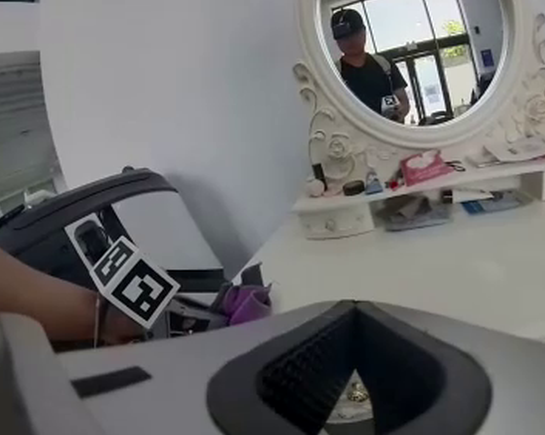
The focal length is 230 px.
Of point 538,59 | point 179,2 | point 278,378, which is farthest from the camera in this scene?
point 179,2

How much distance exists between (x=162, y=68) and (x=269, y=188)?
1.821 ft

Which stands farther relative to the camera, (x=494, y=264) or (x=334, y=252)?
(x=334, y=252)

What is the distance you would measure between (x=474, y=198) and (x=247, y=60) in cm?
68.2

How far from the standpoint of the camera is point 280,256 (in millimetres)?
556

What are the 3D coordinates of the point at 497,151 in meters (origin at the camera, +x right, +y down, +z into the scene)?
(0.457, -0.131, 0.319)

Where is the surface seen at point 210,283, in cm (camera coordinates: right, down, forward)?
(-17.6, 18.2, 68.2)

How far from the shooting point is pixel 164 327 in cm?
28.4

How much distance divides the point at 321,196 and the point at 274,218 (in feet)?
0.846

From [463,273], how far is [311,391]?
322mm

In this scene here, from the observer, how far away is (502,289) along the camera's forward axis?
0.205 meters

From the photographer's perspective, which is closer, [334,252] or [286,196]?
[334,252]

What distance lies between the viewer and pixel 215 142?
74.7 centimetres

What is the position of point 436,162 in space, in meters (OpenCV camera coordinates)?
(0.315, -0.105, 0.370)

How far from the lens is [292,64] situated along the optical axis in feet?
1.693

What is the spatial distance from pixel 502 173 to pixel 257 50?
65.8 cm

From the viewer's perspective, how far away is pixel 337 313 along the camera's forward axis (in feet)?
0.308

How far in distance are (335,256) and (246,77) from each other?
0.523 meters

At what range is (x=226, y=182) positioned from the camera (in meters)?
0.797

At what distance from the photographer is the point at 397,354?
0.070 meters

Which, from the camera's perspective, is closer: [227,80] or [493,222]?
[493,222]

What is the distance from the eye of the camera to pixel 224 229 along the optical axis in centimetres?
89.8

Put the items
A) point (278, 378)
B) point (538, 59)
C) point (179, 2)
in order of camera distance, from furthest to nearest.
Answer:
1. point (179, 2)
2. point (538, 59)
3. point (278, 378)
